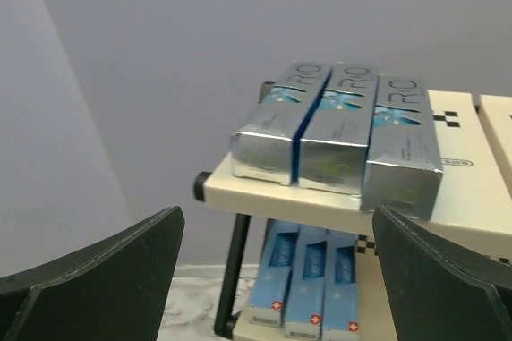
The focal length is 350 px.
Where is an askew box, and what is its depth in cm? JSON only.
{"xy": [335, 140], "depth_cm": 24.7}
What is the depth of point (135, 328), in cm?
10.9
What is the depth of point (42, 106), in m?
0.461
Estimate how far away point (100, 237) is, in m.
0.591
